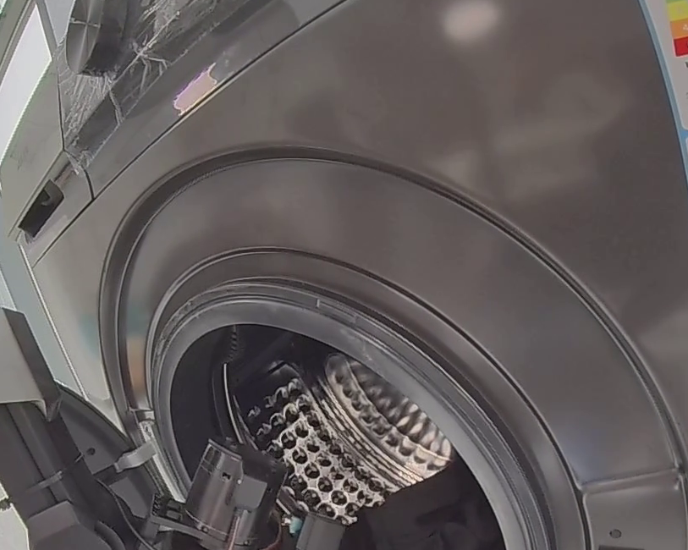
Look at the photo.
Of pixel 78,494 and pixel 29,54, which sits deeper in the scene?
Pixel 29,54.
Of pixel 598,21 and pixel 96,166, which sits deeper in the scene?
Pixel 96,166.
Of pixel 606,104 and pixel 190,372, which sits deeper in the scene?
Pixel 190,372.
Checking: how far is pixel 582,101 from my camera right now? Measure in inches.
About 4.8 inches.
